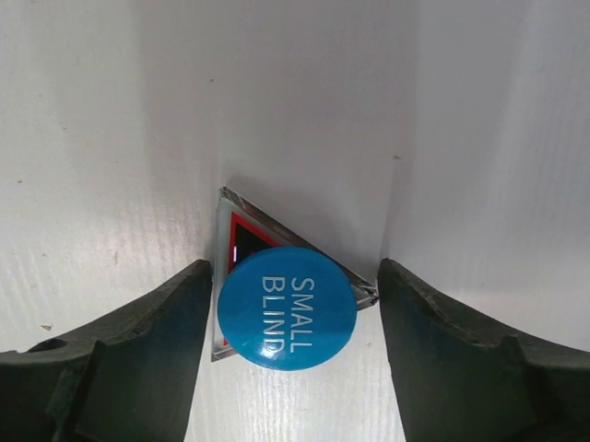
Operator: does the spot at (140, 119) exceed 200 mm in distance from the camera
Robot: no
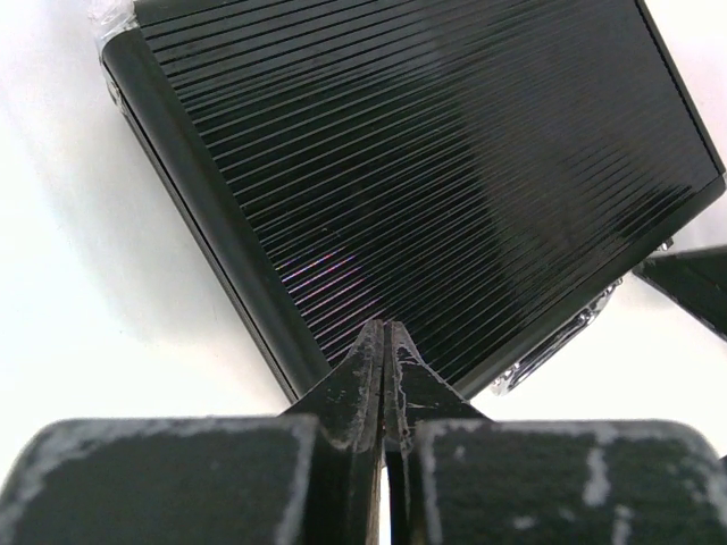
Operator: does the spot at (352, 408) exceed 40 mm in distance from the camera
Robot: yes
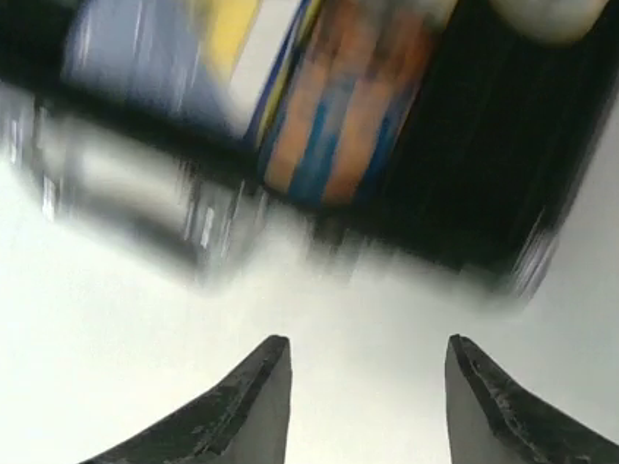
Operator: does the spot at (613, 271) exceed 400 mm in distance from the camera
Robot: no
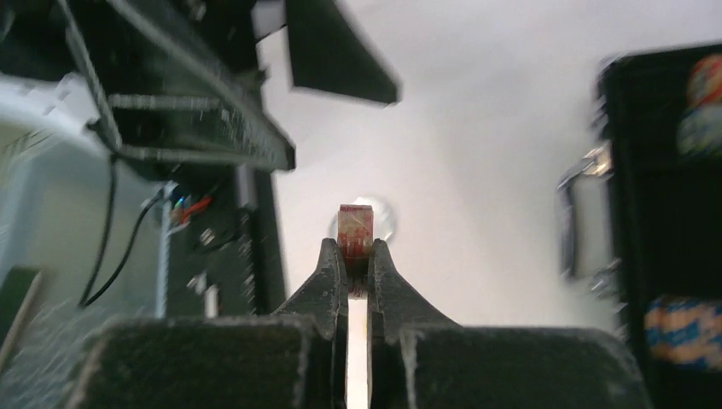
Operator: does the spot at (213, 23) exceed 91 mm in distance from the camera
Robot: yes
